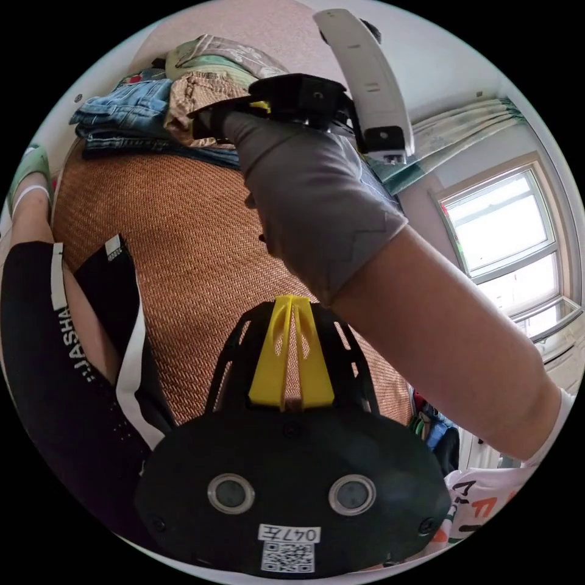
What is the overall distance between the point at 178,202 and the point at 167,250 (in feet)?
0.243

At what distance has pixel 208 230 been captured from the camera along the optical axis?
0.653 ft

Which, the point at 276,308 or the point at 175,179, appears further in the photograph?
the point at 175,179

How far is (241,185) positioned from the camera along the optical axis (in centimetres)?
25.3

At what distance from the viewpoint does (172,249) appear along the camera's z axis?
165 mm

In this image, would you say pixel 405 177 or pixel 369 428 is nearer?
pixel 369 428

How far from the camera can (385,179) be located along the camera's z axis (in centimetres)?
130.3

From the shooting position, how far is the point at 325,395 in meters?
0.062

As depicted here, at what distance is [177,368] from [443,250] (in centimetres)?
222.2

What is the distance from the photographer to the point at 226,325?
0.191m

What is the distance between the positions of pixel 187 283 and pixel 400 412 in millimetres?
735

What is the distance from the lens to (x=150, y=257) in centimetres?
14.7

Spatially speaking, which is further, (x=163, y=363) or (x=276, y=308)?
(x=163, y=363)

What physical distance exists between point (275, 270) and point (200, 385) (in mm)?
188

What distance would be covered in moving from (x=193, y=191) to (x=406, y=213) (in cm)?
209.0

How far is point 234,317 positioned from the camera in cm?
20.1

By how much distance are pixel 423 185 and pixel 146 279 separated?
2270 mm

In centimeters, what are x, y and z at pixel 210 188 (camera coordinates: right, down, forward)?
(-12.6, -16.3, 21.1)

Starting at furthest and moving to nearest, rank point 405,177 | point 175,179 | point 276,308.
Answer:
point 405,177
point 175,179
point 276,308

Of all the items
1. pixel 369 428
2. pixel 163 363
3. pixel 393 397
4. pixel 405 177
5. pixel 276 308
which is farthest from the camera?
pixel 405 177

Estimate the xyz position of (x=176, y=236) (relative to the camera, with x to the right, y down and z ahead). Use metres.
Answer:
(-0.140, -0.072, 0.169)

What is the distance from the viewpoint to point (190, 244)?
0.591 ft

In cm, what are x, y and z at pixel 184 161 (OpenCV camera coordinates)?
(-17.1, -21.1, 18.5)
